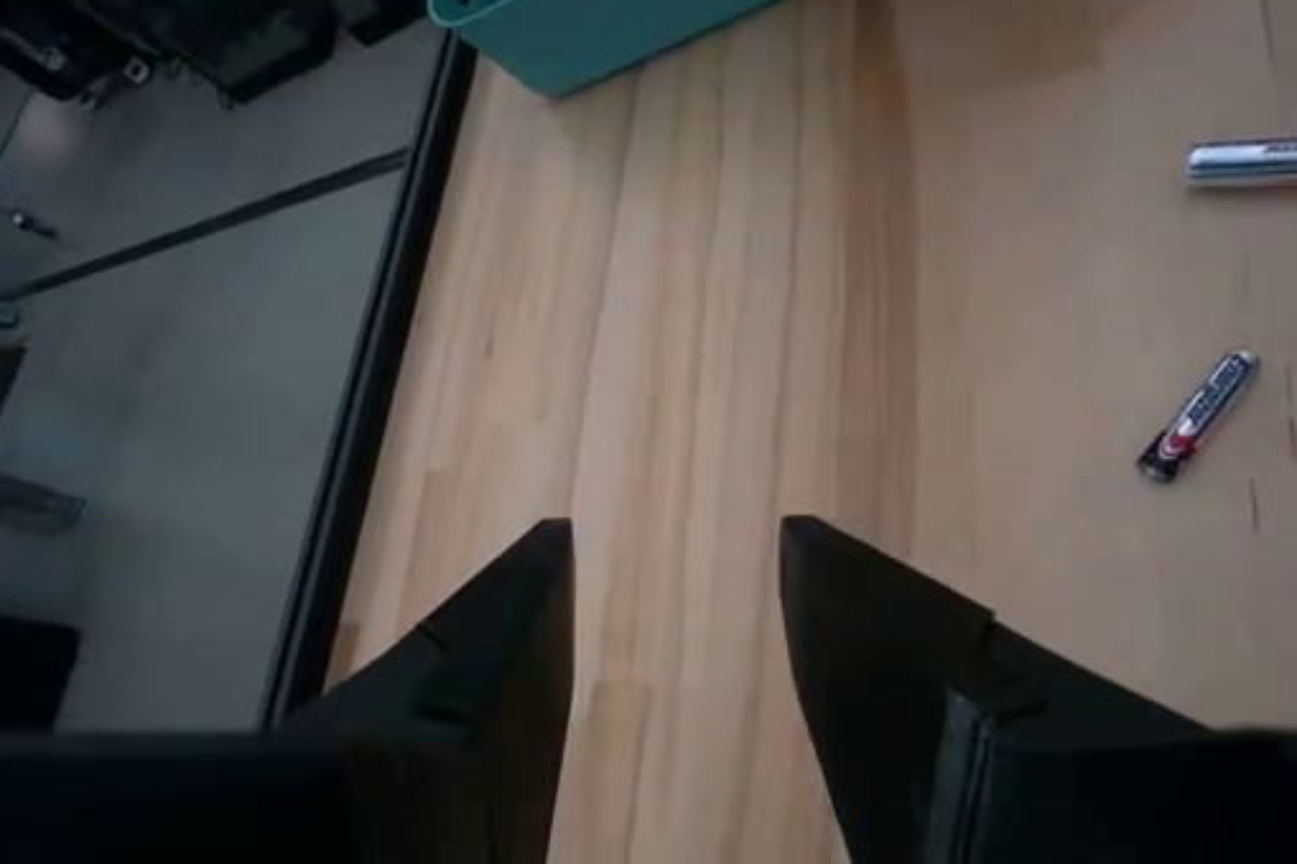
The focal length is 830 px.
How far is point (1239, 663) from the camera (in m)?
0.22
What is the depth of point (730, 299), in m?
0.35
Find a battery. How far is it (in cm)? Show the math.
Location: (1175, 444)
Endpoints: (1149, 478), (1247, 352)
Size in pixels = √((1247 - 1149)² + (478 - 352)²) = 160 px
Actual size ≈ 4.7 cm
Depth = focal length · actual size / size in pixels = 830 · 4.7 / 160 = 24.4 cm
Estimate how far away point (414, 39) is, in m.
2.30
